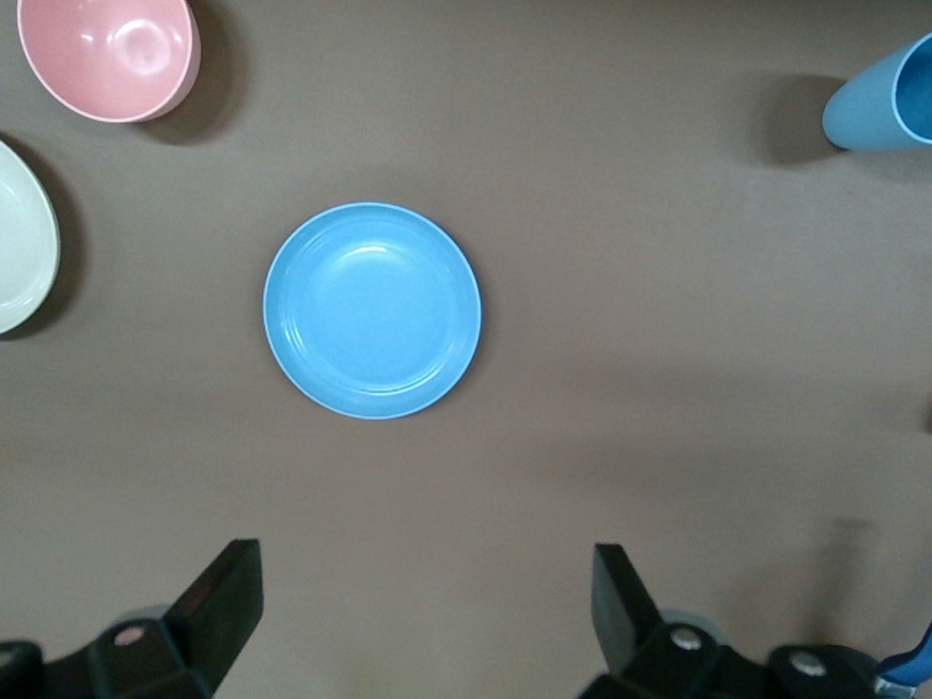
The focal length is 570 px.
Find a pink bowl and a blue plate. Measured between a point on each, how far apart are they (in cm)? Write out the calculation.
Pink bowl: at (114, 58), depth ≈ 48.2 cm
Blue plate: at (373, 309), depth ≈ 53.3 cm
Difference in the image plane ≈ 30.4 cm
Depth difference = 53.3 − 48.2 = 5.1 cm
Total distance = √(difference in the image plane² + depth difference²) = √(30.4² + 5.1²) = 30.8 cm
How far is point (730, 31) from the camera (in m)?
0.482
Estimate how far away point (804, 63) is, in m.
0.487
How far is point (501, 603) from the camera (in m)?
0.599
